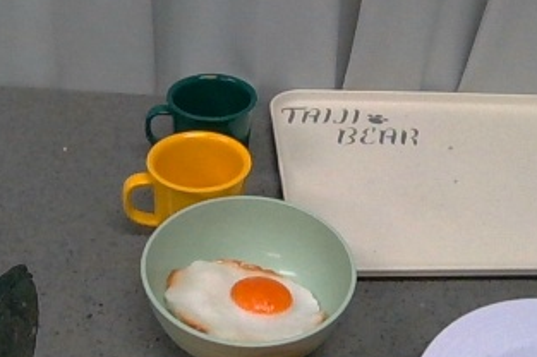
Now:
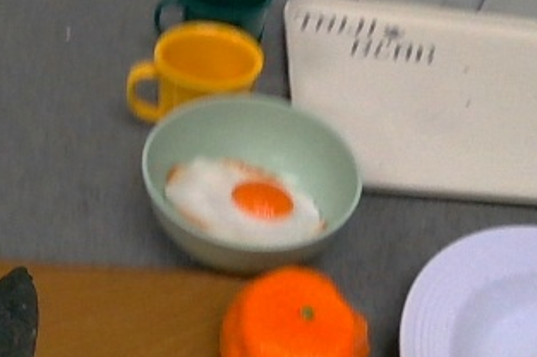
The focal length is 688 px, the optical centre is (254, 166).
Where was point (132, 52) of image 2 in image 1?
[127, 160]
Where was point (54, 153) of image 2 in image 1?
[56, 267]
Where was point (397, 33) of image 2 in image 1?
[380, 119]
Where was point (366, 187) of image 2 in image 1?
[362, 274]
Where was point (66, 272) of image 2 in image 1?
out of view
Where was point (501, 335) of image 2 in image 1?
out of view
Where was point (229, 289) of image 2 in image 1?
out of view
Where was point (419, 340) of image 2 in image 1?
out of view
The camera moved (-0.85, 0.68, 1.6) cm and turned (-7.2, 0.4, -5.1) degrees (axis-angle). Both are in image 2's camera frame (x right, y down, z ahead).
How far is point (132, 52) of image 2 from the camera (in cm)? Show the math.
In image 1: (127, 160)
Lens distortion: small
Without the rotation = (127, 160) rotated by (7.2, -0.4, 5.1) degrees = (126, 61)
Shift in y = 61 - 52 = 9 px, too small to triangulate
Depth ~ 59.4 cm
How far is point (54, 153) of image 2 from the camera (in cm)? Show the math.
In image 1: (56, 267)
Lens distortion: small
Without the rotation = (56, 267) rotated by (7.2, -0.4, 5.1) degrees = (48, 162)
Shift in y = 162 - 153 = 9 px, too small to triangulate
Depth ~ 48.3 cm
